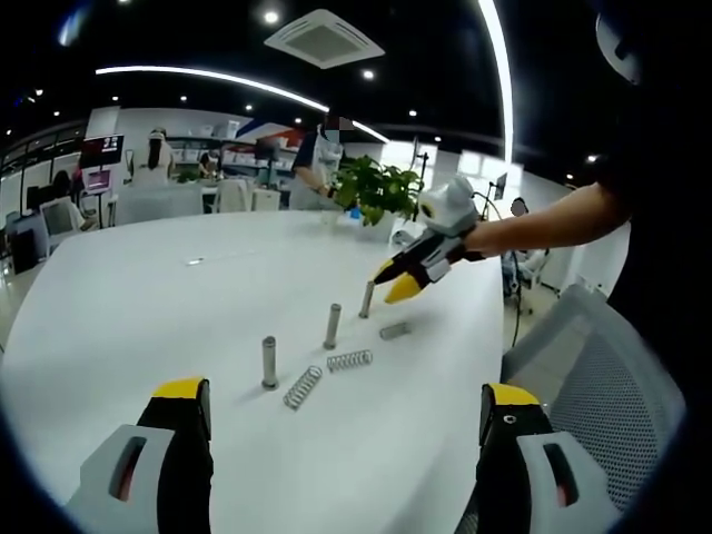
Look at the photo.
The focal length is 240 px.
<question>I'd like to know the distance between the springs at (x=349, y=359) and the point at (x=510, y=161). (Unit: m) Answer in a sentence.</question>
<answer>A string stretched from the springs at (x=349, y=359) to the point at (x=510, y=161) would measure 5.156 m.</answer>
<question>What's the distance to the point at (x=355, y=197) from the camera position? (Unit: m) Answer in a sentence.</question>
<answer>Relative to the camera, the point at (x=355, y=197) sits at a depth of 0.866 m.</answer>
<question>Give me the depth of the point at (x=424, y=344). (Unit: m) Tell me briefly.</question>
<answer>The scene depth at the point at (x=424, y=344) is 0.317 m.</answer>
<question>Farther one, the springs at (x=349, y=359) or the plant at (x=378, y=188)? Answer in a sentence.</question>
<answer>In terms of distance to the camera, between the springs at (x=349, y=359) and the plant at (x=378, y=188) the larger belongs to the plant.</answer>
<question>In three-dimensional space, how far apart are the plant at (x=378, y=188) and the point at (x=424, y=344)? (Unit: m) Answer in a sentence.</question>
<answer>The distance separating the plant at (x=378, y=188) and the point at (x=424, y=344) is roughly 0.656 m.</answer>
